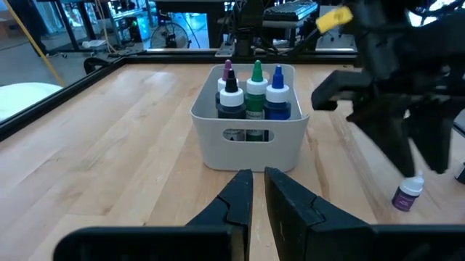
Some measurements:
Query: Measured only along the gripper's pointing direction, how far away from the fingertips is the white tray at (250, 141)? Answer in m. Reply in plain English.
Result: For the fingertips to be even with the white tray at (250, 141), the arm must advance 0.151 m.
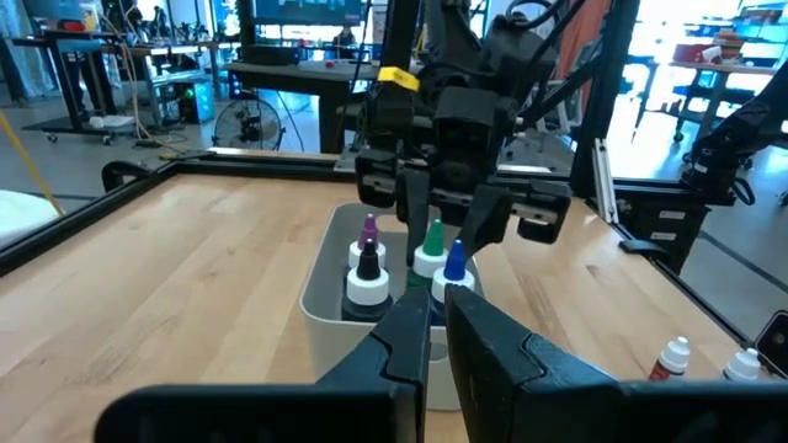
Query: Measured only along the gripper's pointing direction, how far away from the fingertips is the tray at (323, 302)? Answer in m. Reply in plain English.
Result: For the fingertips to be even with the tray at (323, 302), the arm must advance 0.186 m.
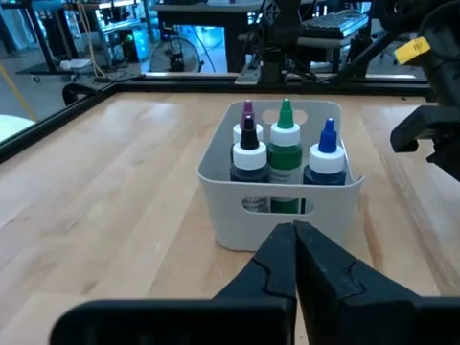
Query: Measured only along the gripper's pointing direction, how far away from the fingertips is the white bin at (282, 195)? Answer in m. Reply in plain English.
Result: For the fingertips to be even with the white bin at (282, 195), the arm must advance 0.128 m.
